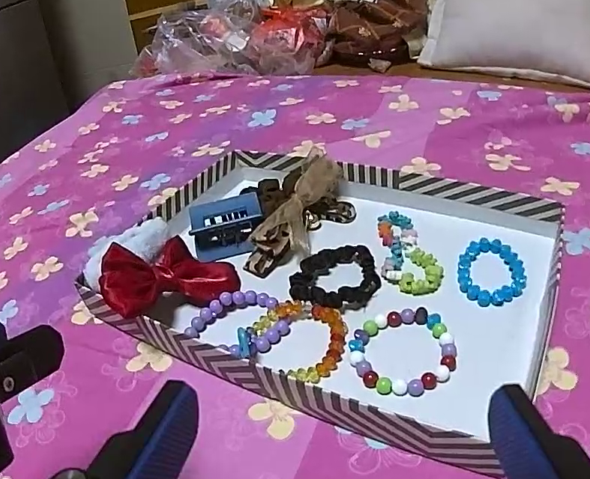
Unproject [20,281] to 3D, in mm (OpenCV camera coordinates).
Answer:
(-287, 39, 416)

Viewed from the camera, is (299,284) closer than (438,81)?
Yes

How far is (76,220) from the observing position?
48.8cm

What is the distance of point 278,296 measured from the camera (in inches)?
13.27

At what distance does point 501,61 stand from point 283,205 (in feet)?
2.269

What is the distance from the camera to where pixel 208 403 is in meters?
0.270

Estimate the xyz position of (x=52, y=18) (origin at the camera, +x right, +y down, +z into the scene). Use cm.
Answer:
(-100.4, -90.8, 153.0)

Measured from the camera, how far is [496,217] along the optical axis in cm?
35.8

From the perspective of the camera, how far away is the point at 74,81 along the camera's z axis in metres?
1.675

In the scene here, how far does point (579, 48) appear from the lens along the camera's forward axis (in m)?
0.735

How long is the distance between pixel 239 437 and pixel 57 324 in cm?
20.7

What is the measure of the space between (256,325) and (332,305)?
0.174 ft

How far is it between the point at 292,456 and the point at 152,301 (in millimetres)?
140

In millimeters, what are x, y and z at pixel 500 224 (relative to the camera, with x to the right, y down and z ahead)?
(172, -15, 359)

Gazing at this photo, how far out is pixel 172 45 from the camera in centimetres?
90.9

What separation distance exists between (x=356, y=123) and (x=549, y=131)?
0.251m

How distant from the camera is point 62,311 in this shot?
366 millimetres

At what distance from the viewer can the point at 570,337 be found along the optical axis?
260 millimetres

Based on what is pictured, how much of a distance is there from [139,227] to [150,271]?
0.058 metres

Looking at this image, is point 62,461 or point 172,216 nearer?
point 62,461

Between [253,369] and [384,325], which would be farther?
[384,325]

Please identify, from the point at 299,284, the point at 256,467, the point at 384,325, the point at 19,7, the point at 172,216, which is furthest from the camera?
the point at 19,7

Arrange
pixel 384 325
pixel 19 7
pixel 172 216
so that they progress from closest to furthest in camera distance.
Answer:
pixel 384 325 < pixel 172 216 < pixel 19 7
